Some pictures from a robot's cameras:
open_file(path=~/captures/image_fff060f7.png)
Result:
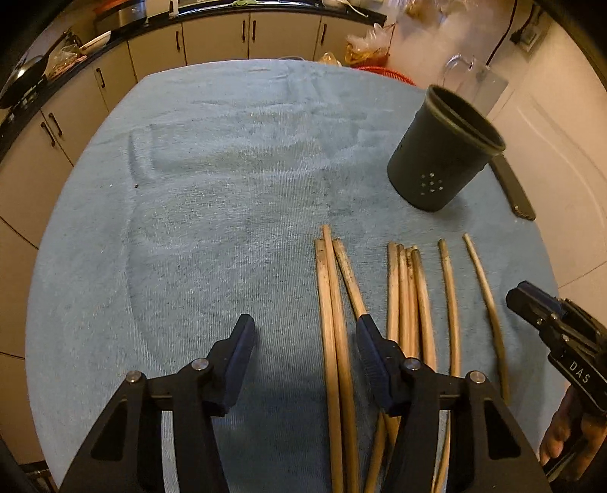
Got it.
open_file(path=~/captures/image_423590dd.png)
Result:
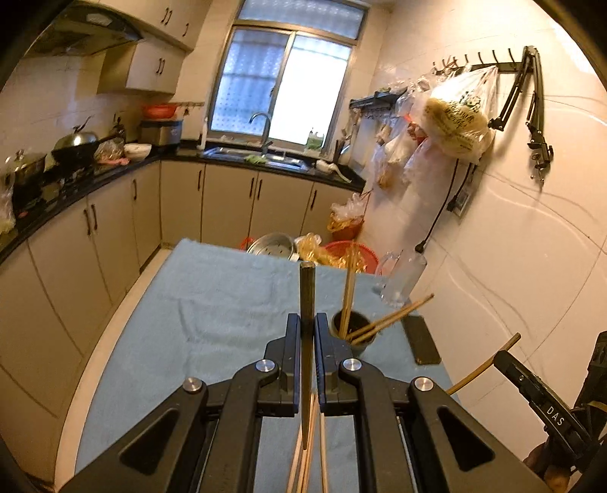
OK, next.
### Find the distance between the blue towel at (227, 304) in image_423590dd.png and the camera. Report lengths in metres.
0.474

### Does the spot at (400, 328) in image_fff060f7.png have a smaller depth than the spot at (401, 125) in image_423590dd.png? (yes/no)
Yes

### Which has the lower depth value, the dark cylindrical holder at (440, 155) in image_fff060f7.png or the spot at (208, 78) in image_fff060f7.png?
dark cylindrical holder at (440, 155) in image_fff060f7.png

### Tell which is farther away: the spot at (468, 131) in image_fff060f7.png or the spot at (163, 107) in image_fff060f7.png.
spot at (163, 107) in image_fff060f7.png

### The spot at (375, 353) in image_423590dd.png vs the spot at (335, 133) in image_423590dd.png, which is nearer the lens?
spot at (375, 353) in image_423590dd.png

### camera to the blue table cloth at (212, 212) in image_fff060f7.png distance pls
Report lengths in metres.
0.165

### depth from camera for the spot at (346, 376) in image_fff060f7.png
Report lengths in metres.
0.129

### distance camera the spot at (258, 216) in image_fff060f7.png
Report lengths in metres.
0.170

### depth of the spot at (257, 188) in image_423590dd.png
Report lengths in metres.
1.468

